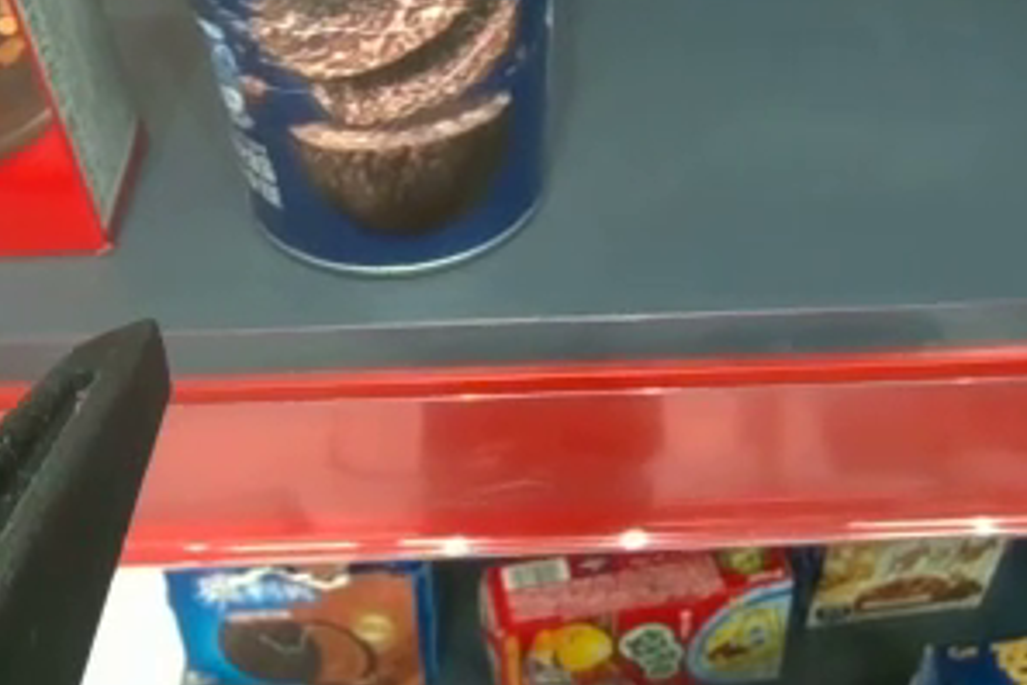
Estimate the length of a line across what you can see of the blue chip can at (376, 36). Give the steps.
Real size ≈ 6.3 cm
Opposite edges: (205, 36), (548, 36)
Apparent size = 548 - 205 = 343 px
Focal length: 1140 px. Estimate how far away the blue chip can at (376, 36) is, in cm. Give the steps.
Distance = focal length * real size / apparent size = 1140 * 6.3 / 343 = 20.9 cm
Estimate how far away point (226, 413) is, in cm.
21.7
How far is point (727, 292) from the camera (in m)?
0.234
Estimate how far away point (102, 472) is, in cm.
10.9
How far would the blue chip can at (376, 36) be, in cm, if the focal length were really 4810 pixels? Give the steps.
Distance = focal length * real size / apparent size = 4810 * 6.3 / 343 = 88.3 cm
